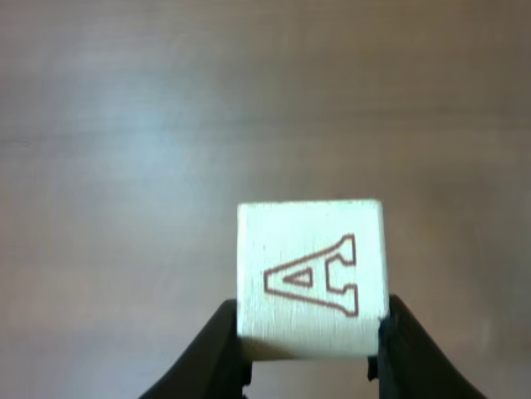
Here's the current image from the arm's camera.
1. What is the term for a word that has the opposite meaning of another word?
An antonym
2. Let's figure out how wide the lettered cube near (x=314, y=278) is.
32 millimeters
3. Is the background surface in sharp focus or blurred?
It is blurred.
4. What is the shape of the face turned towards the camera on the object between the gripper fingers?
Roughly square
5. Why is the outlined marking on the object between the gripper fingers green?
The outlined marking is not green; it is reddish-brown.
